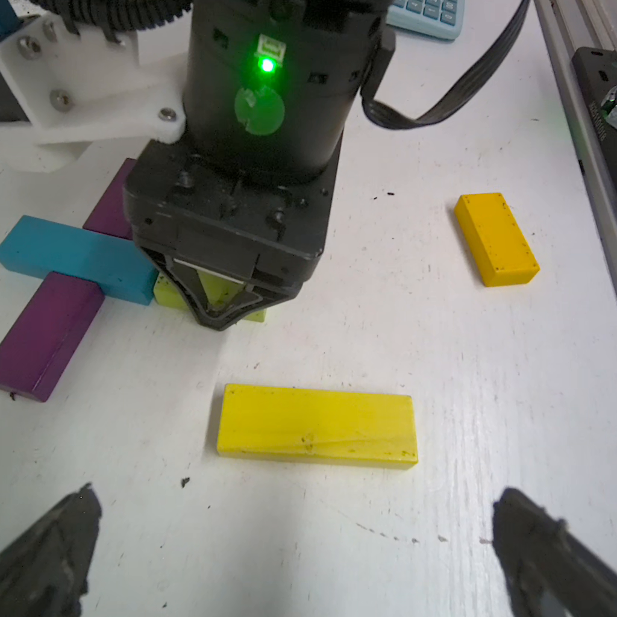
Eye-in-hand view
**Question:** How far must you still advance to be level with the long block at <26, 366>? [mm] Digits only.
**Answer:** 94

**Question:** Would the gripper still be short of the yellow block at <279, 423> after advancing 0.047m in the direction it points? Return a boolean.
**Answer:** true

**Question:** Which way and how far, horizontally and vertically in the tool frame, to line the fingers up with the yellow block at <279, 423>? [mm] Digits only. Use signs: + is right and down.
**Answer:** [-7, 50]

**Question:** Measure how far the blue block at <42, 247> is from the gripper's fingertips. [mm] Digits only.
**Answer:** 207

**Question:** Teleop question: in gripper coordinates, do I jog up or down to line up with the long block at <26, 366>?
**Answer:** down

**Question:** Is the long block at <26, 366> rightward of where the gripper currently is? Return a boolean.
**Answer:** false

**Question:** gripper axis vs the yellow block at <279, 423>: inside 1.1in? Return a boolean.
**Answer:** false

